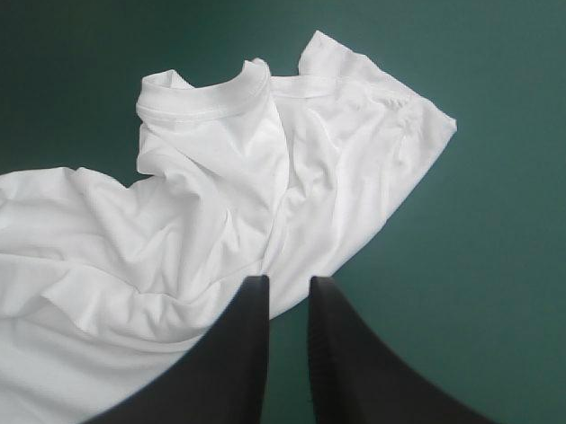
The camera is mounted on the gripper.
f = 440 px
1. is the spot at column 325, row 313 closer than 5 cm to the camera
Return a boolean.
False
2. What's the z-distance of the spot at column 52, row 368 from the camera? Measure in cm. Roughly is fine. Answer in a sentence.
The camera sees the spot at column 52, row 368 at a depth of 36 cm.
3. Camera-to-collar at column 204, row 96 range? Measure in cm. Roughly is fine. Answer in a sentence.
In camera coordinates, the collar at column 204, row 96 has a depth of 36 cm.
4. From where this photo was taken, how far away is the spot at column 316, row 75? Measure in cm. Roughly is fine. Answer in a sentence.
From the viewpoint of this photo, the spot at column 316, row 75 is 37 cm away.
5. Please tell me the depth of the spot at column 63, row 238 as seen from the camera. Measure in cm. Roughly is fine. Answer in a sentence.
From the lens, the spot at column 63, row 238 is about 36 cm away.
6. Find the depth of the spot at column 132, row 388. Measure in cm. Roughly is fine. Answer in a sentence.
The distance from the camera to the spot at column 132, row 388 comes out to 35 cm.
7. Let me know the depth of the spot at column 497, row 134. Measure in cm. Roughly is fine. Answer in a sentence.
In this image, the depth of the spot at column 497, row 134 is roughly 36 cm.
8. Depth reading at the spot at column 93, row 237? Measure in cm. Roughly is fine. Answer in a sentence.
The photo places the spot at column 93, row 237 at a depth of 36 cm.
